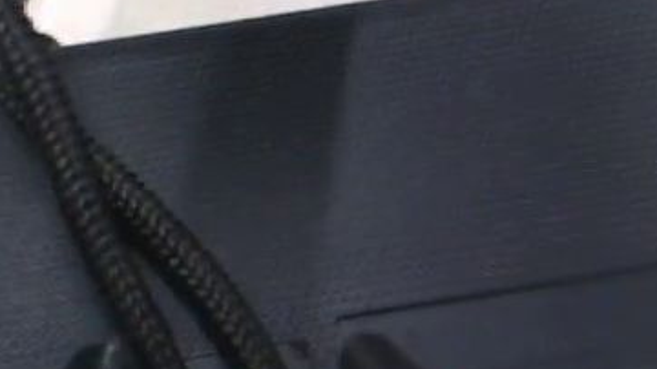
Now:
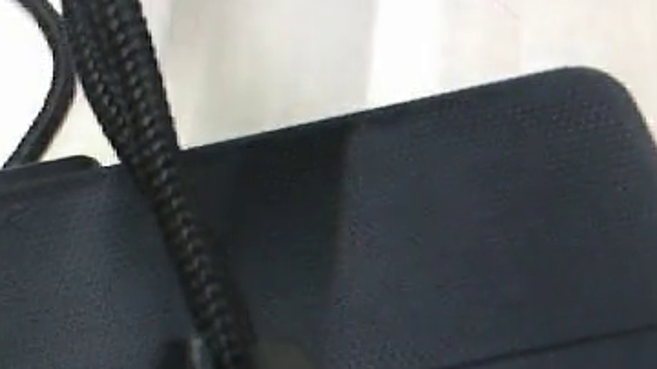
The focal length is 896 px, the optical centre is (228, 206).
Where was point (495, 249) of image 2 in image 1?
[519, 163]
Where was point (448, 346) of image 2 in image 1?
[461, 269]
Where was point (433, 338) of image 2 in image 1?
[444, 260]
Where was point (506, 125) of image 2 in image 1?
[537, 24]
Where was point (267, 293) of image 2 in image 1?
[253, 199]
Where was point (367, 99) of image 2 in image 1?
hidden
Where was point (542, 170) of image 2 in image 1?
[576, 77]
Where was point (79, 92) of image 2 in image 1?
out of view
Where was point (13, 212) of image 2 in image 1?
out of view
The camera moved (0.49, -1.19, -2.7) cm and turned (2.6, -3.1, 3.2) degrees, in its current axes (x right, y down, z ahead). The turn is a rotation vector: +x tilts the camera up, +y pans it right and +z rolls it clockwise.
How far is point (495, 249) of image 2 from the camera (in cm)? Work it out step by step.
In image 1: (519, 163)
Lens distortion: small
Corrected for the turn = (519, 163) rotated by (-2.6, 3.1, -3.2) degrees = (571, 185)
Shift in x = 571 - 495 = 76 px
Pixels from centre = 571 - 228 = 343 px
Depth = (focal length * move right - pixels from centre * move ahead) / shift = (896 * 0.49 - 343 * (-2.7)) / 76 = (439.04 - (-926.1)) / 76 = 1365.14 / 76 = 18.0 cm
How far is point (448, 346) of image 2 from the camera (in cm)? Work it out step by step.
In image 1: (461, 269)
Lens distortion: small
Corrected for the turn = (461, 269) rotated by (-2.6, 3.1, -3.2) degrees = (519, 297)
Shift in x = 519 - 448 = 71 px
Pixels from centre = 519 - 228 = 291 px
Depth = (focal length * move right - pixels from centre * move ahead) / shift = (896 * 0.49 - 291 * (-2.7)) / 71 = (439.04 - (-785.7)) / 71 = 1224.74 / 71 = 17.2 cm
